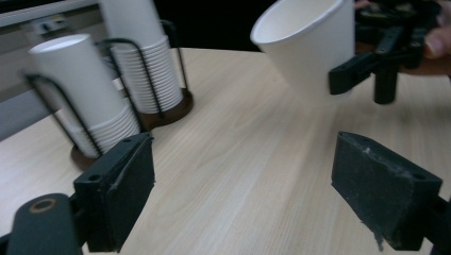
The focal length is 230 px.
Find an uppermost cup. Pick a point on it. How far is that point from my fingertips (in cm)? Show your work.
Where the fingertips would meet: pixel (246, 140), depth ~ 11.2 cm
Uppermost cup: pixel (130, 15), depth ~ 27.7 cm
Ahead = object depth - fingertip depth = 27.7 - 11.2 = 16.5 cm
Right of the fingertips ~ -12.5 cm
Down from the fingertips ~ -14.2 cm
Distance = sqrt(ahead**2 + right**2 + down**2) = sqrt(16.5**2 + (-12.5)**2 + (-14.2)**2) = 25.1 cm
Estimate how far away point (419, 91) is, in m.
0.339
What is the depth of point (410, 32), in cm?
20.9
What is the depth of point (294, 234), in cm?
19.5
